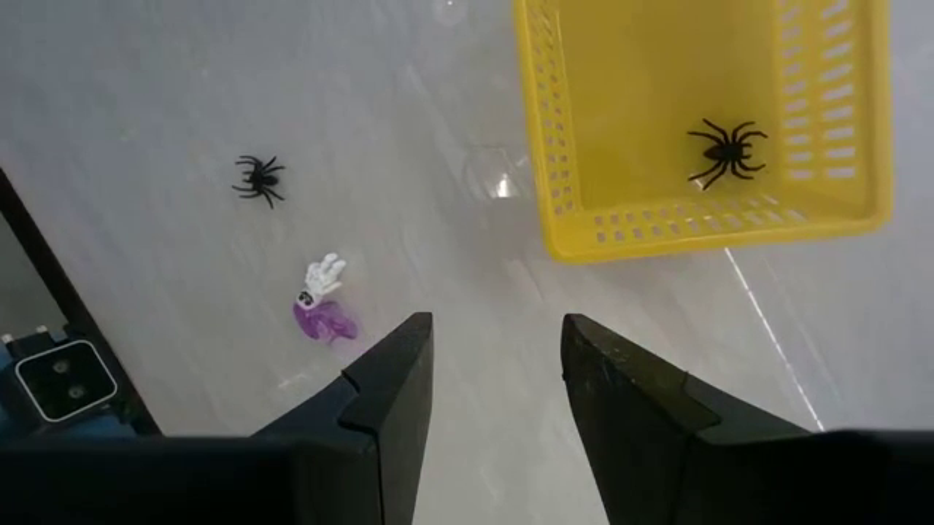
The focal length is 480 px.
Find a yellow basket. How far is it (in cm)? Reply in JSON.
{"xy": [701, 118], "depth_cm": 20.8}
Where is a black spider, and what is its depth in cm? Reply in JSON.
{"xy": [726, 150], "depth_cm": 20.5}
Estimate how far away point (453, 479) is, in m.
0.270
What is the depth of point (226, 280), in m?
0.286
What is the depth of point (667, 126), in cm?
21.2
